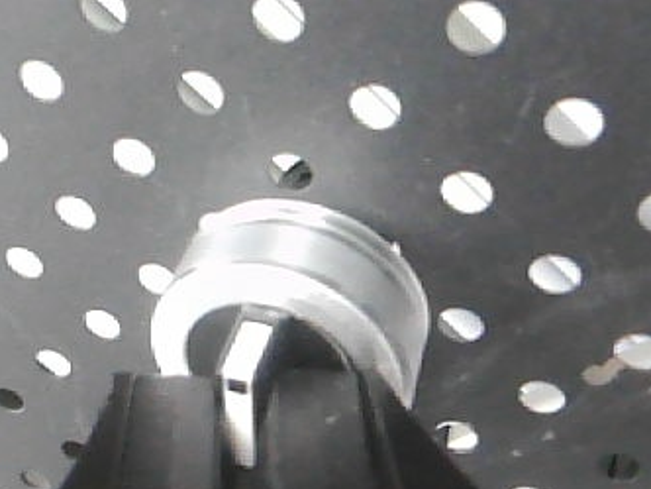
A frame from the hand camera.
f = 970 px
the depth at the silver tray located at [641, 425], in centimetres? Silver tray not visible
what depth is the knob located at [287, 275] at
Answer in centimetres. About 12.7 cm
In this picture, how far from the camera is the spot at [636, 431], in centimetres? About 15.9 cm
what depth is the pegboard located at [559, 40] at
Answer in centimetres. About 12.3 cm
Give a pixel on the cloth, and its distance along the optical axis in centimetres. Not in this picture
